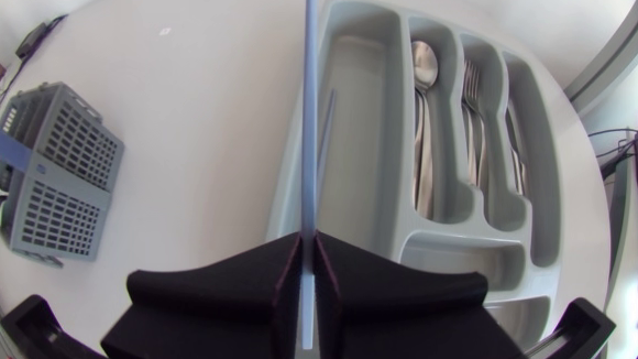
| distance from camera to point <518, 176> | 215 mm |
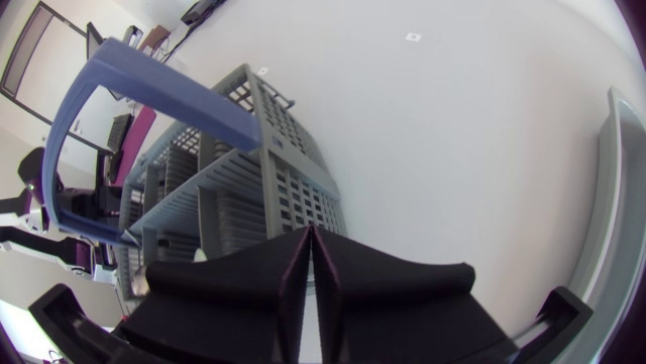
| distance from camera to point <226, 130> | 122 mm |
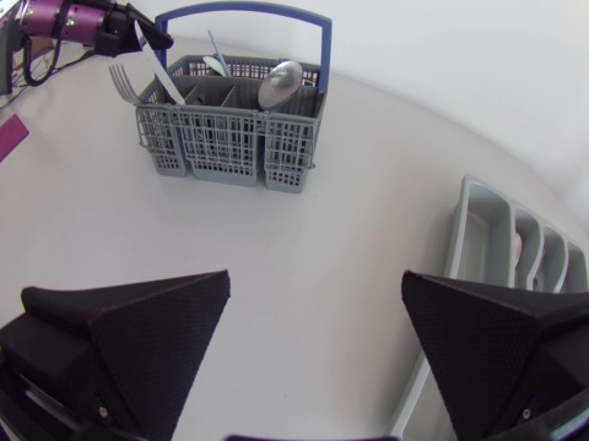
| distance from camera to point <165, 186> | 350 mm |
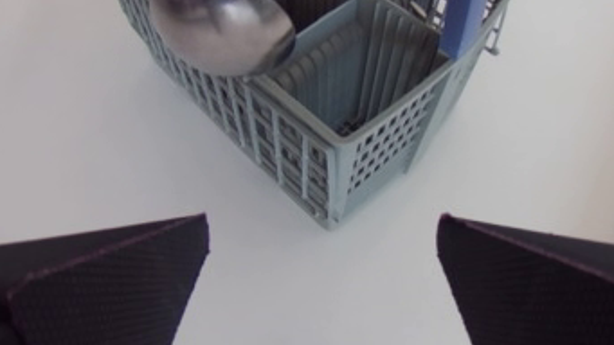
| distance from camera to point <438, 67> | 172 mm |
